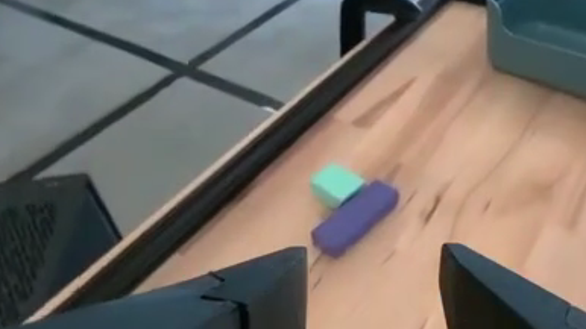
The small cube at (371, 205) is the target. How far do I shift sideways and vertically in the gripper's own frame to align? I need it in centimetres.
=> Right: 2.3 cm, down: 9.1 cm.
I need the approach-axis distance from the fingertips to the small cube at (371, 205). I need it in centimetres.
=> ~25.6 cm.
